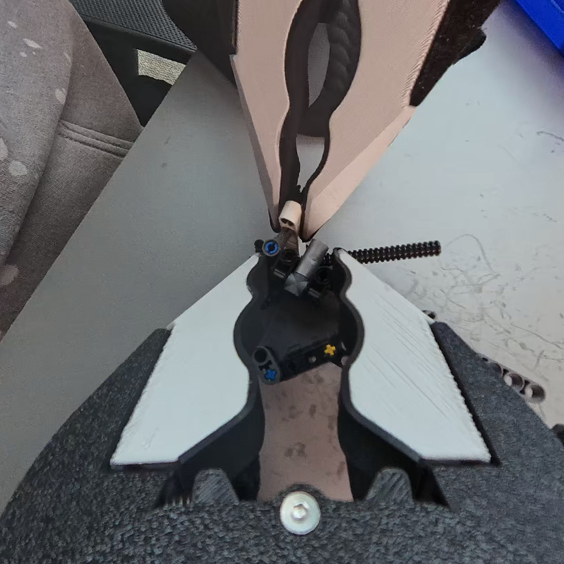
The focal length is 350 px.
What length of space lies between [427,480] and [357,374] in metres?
0.03

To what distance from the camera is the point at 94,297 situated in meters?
0.19

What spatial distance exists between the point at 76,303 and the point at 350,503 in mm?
177

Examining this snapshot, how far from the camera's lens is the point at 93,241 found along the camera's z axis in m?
0.20

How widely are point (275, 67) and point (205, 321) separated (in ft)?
0.28

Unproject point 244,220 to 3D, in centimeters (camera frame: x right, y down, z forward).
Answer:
(-2.1, -3.6, 21.0)

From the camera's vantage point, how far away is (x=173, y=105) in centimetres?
23.2

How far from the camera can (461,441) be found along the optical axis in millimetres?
63

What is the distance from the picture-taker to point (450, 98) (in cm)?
26.3

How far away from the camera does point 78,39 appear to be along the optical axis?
23.3 centimetres

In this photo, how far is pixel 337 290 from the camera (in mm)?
128

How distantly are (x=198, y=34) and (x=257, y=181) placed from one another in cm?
11.4

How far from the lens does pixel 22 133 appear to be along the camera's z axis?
0.18m

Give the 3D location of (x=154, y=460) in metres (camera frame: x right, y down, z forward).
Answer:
(-0.023, 0.032, 0.063)

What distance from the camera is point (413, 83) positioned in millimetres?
101

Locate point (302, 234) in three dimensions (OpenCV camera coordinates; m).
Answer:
(0.009, -0.020, 0.147)
